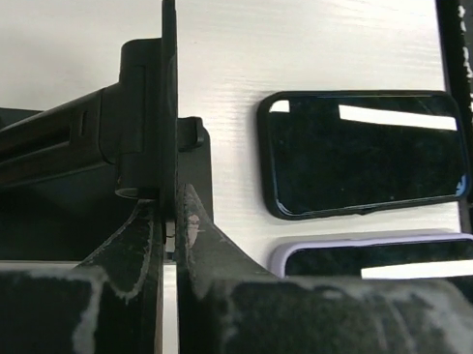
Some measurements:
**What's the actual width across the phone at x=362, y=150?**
3 inches.

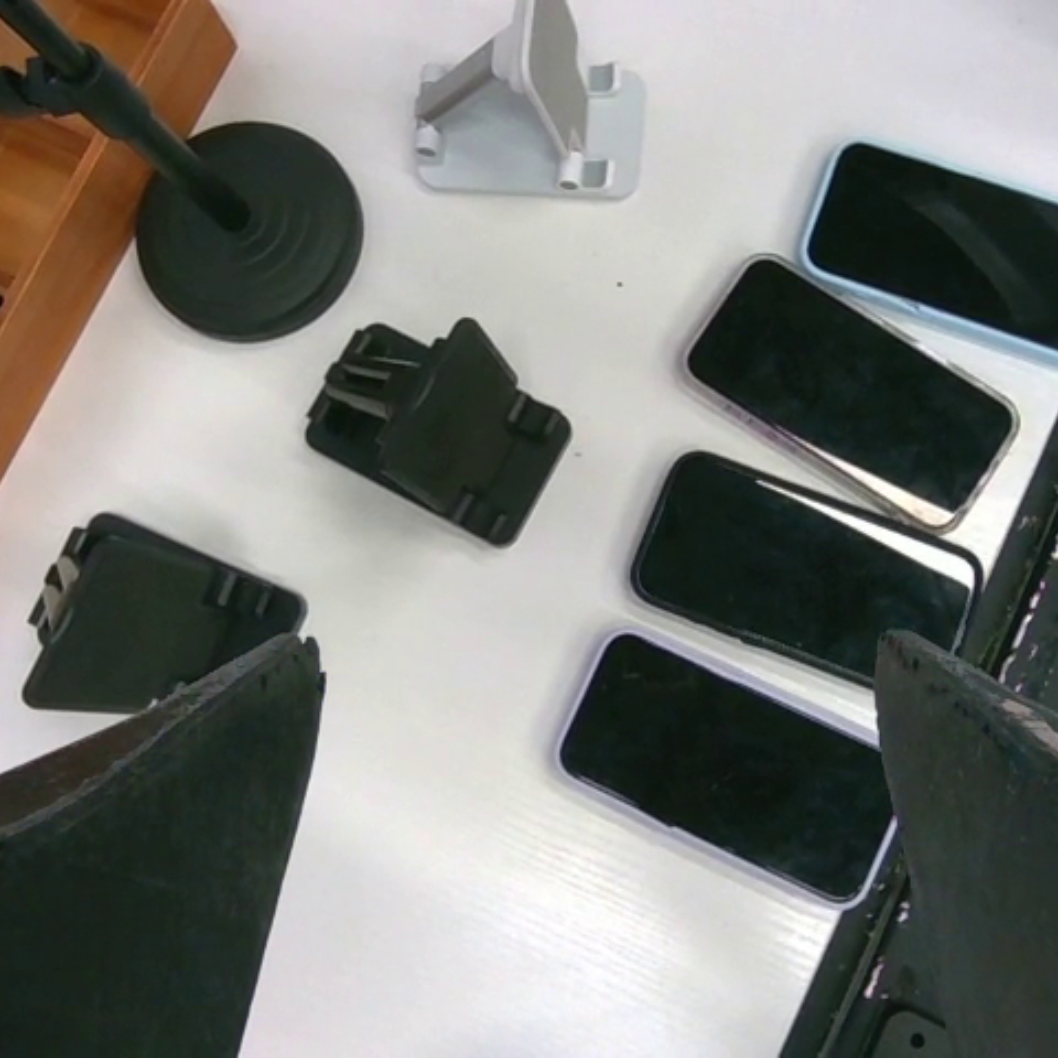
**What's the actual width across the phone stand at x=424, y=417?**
3 inches.

